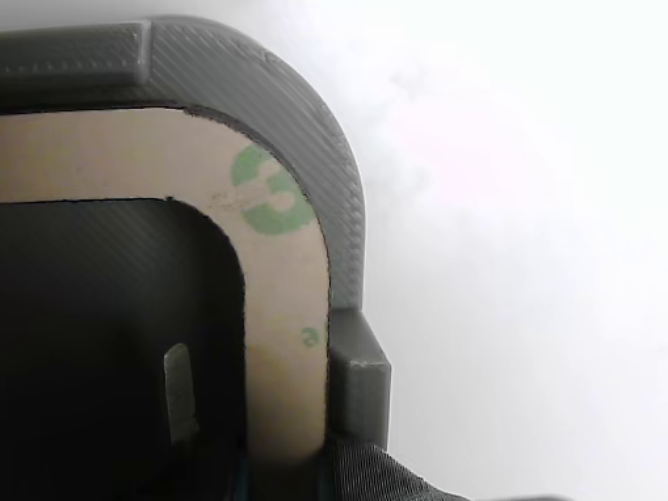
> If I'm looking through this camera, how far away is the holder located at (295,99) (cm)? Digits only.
13.1
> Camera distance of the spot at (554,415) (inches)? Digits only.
8.4
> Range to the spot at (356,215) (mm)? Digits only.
137
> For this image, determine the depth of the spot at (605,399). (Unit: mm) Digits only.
215
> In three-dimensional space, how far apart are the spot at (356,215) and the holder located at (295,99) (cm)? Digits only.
2.0
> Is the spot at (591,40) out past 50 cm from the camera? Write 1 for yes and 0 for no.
0
